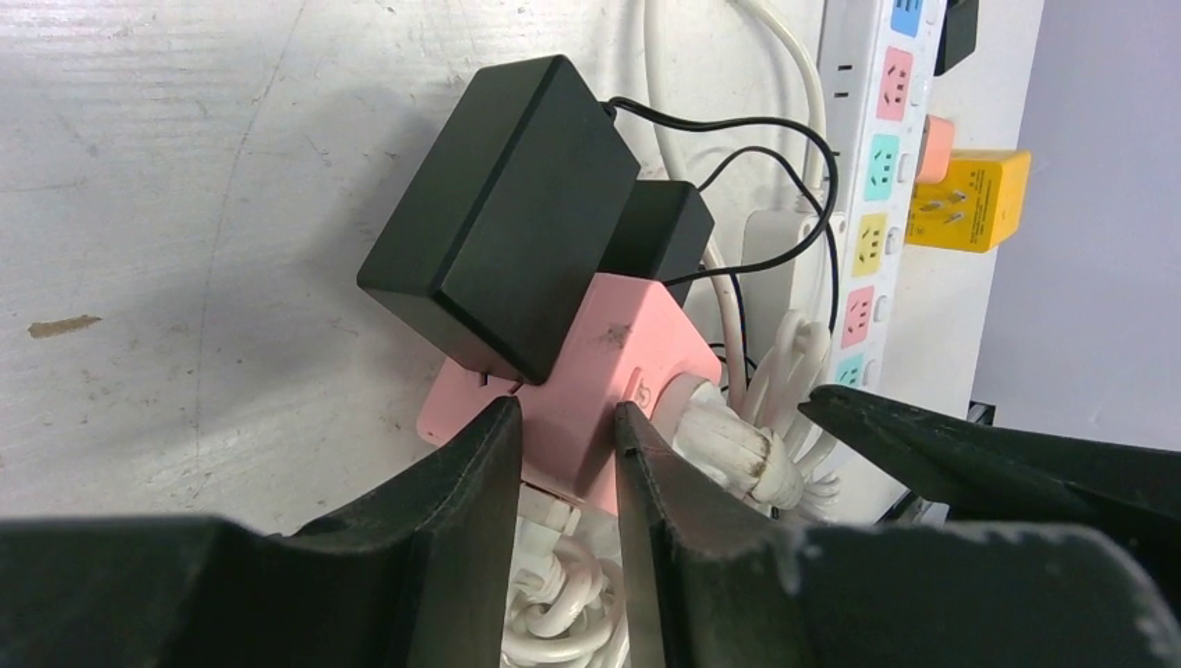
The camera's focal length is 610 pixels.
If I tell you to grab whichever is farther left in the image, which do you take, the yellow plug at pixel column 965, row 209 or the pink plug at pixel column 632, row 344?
The pink plug.

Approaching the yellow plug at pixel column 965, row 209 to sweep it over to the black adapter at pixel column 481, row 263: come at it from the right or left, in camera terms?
Right.

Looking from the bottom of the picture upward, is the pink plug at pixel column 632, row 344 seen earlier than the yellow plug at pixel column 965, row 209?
Yes.

